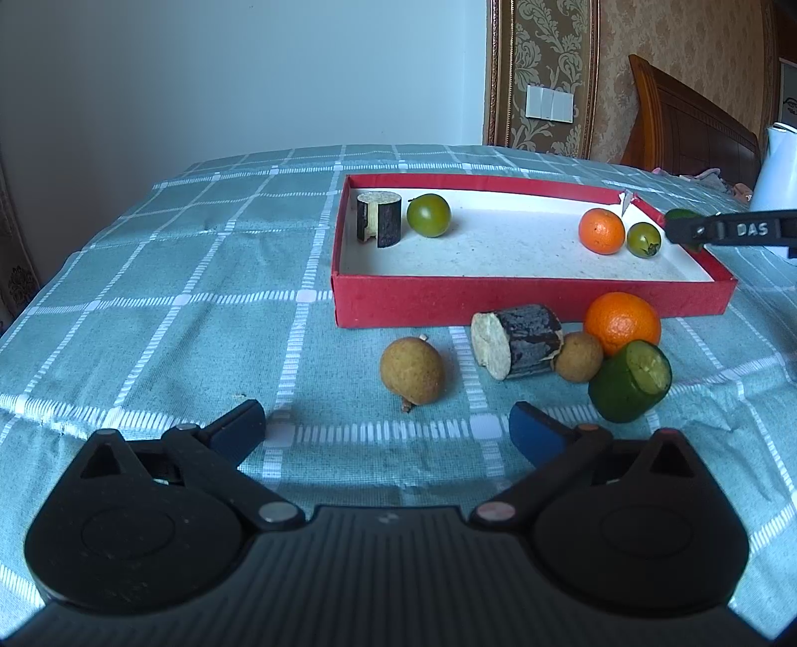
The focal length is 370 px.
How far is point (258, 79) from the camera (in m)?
0.645
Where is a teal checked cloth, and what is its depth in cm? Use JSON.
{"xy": [175, 279], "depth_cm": 24.4}
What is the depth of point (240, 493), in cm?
6.5
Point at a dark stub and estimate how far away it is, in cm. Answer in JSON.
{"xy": [518, 341], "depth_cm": 15.3}
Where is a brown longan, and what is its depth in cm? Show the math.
Location: (412, 370)
Edge pixels: (392, 342), (435, 400)
Apparent size = sqrt((435 - 392)**2 + (400 - 342)**2) = 72 px
Actual size ~ 3.0 cm
Depth = focal length * actual size / apparent size = 370 * 3.0 / 72 = 15.4 cm
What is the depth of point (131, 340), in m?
0.188
